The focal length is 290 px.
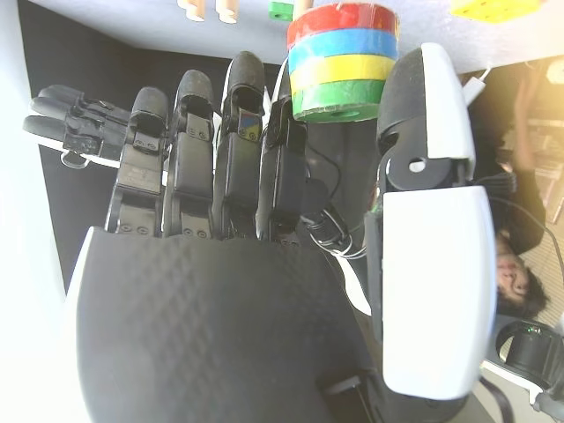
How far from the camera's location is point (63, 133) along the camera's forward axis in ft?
0.648

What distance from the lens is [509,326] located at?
1.568 feet

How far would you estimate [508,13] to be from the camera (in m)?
0.202

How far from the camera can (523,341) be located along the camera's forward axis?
0.450m

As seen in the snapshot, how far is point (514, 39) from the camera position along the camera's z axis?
277 mm

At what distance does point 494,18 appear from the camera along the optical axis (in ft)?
0.690

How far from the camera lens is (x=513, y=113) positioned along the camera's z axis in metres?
0.385

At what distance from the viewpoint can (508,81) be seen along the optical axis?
0.376m
